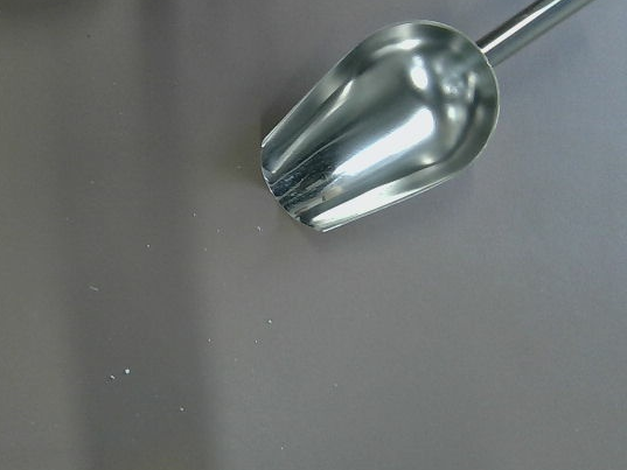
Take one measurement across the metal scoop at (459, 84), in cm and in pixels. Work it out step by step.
True size ≈ 8.0 cm
Endpoints: (408, 22), (494, 126)
Size in the image = √((494 − 408)² + (126 − 22)²) = 135 px
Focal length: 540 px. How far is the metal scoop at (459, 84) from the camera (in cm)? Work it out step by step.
Distance from the camera = focal length × true size / size in the image = 540 × 8.0 / 135 = 32.0 cm
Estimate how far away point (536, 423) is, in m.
0.36
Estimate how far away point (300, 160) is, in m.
0.34
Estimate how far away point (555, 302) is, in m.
0.36
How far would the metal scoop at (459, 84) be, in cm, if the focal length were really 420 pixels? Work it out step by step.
Distance from the camera = focal length × true size / size in the image = 420 × 8.0 / 135 = 24.9 cm
